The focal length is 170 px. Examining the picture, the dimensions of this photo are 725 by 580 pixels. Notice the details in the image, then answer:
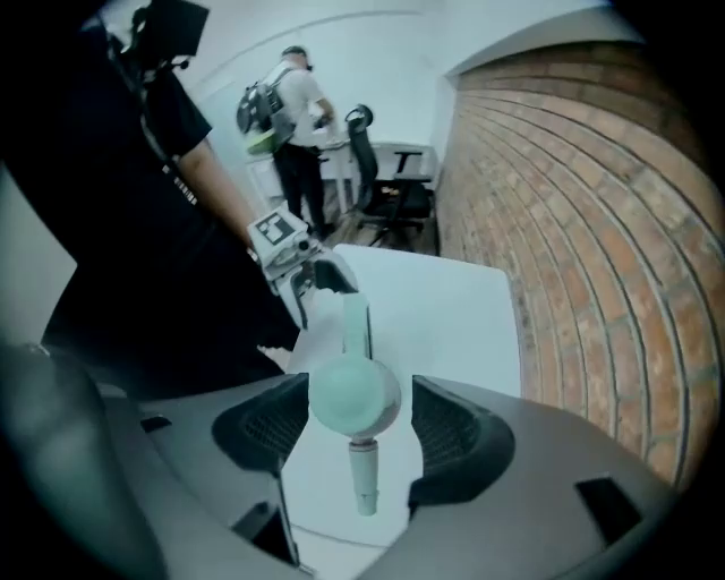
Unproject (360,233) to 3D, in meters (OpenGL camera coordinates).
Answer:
(0.022, 0.616, -1.678)

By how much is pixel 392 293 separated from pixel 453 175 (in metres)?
1.377

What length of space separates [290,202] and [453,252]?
142.5cm

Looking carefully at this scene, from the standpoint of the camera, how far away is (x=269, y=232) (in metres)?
0.236

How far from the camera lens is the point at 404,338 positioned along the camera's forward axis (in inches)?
15.97

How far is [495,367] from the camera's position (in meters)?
0.338

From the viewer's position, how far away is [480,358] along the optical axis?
0.356m

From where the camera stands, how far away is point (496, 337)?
374mm

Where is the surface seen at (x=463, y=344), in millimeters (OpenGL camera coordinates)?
(263, -126, -379)

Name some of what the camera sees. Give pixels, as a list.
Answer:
- nozzle (364, 482)
- trigger (354, 322)

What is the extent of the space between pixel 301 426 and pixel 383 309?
38.0 centimetres

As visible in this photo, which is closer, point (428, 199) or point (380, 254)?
point (380, 254)

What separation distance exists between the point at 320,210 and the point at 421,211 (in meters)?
0.896

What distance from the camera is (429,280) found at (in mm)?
480

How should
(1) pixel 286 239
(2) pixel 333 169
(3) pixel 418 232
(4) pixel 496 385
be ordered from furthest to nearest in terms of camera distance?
(2) pixel 333 169 → (3) pixel 418 232 → (4) pixel 496 385 → (1) pixel 286 239

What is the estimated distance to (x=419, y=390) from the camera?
0.081 m

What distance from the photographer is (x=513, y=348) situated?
35.0cm

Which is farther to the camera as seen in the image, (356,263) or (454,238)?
(454,238)
